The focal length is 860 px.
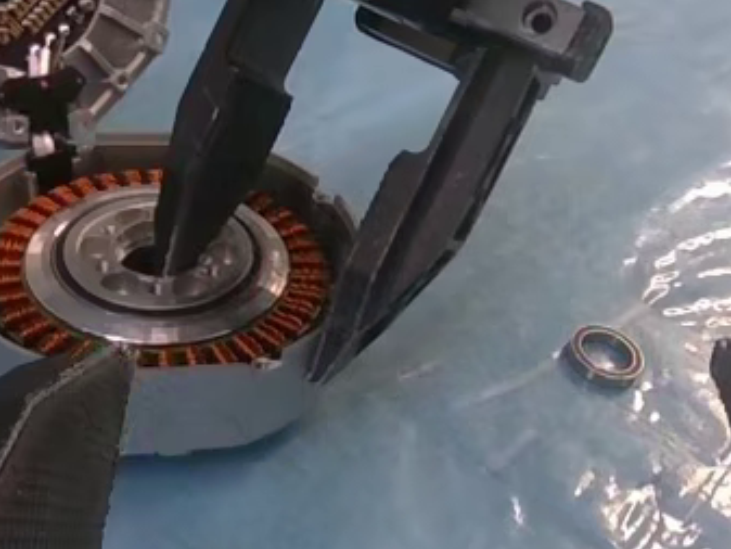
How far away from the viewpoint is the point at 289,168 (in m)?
0.220

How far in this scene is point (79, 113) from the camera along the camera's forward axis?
0.714 feet

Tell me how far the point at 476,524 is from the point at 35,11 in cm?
16.4

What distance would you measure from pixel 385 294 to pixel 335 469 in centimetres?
4.2

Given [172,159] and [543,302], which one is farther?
[543,302]

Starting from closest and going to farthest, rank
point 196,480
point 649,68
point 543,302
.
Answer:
point 196,480 → point 543,302 → point 649,68

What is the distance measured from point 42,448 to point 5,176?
15.0 centimetres

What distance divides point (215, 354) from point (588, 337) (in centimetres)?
10.2

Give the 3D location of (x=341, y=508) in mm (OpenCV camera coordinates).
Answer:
(-5, 49, 175)

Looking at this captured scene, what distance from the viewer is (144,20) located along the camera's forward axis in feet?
0.752

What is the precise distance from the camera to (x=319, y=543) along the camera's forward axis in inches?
6.62

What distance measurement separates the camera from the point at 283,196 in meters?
0.222

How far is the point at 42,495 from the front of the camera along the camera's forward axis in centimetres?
7.5

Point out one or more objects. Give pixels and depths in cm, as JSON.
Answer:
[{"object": "round silver-rimmed motor housing", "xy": [150, 281], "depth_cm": 19.0}]

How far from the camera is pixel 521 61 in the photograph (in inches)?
6.25

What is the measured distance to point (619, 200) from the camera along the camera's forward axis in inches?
11.12

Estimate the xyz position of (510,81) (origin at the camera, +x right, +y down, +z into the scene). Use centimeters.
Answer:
(2.7, -3.5, 15.9)

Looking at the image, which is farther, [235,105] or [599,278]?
[599,278]
